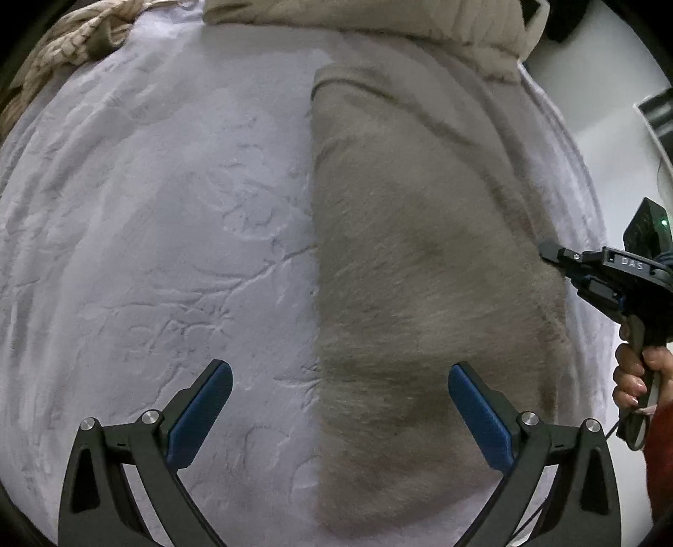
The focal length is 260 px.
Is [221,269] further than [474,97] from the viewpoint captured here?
No

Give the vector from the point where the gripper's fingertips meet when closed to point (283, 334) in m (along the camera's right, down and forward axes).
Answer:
(-0.030, -0.006, 0.020)

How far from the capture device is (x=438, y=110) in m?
0.212

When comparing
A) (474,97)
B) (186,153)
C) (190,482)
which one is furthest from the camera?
(474,97)

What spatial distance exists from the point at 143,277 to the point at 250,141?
12.0 centimetres

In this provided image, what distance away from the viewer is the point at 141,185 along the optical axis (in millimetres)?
136

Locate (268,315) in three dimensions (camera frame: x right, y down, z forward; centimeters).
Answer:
(-3.9, 1.8, 14.9)

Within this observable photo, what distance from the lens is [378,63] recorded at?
20.2 cm

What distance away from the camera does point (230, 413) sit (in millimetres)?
135

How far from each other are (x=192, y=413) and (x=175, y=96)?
24.6 cm

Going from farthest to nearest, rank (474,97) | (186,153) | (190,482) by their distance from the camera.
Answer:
1. (474,97)
2. (186,153)
3. (190,482)

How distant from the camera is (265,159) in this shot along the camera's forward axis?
165mm

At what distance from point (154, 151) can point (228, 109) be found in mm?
68

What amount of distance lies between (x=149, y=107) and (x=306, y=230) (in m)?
0.195

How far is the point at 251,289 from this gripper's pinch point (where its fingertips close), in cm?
6.1

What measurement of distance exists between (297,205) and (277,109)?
0.094m

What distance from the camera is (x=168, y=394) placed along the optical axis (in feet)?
0.413

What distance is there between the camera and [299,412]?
0.146m

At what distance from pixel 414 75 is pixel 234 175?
0.773 ft

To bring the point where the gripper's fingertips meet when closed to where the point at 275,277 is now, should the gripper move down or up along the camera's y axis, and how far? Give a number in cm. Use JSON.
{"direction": "up", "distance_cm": 3.9}

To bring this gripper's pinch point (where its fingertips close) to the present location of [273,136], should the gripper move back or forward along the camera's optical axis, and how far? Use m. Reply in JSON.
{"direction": "forward", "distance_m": 0.040}

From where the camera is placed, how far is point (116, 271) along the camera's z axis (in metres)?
0.122

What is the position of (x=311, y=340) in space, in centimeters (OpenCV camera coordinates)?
(-1.5, 3.3, 15.4)

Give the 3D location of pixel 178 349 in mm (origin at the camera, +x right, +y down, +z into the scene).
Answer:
(-91, 38, 131)

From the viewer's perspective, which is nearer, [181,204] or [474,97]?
[181,204]

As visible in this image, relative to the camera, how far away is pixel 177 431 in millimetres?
61

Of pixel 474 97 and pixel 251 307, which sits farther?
pixel 474 97
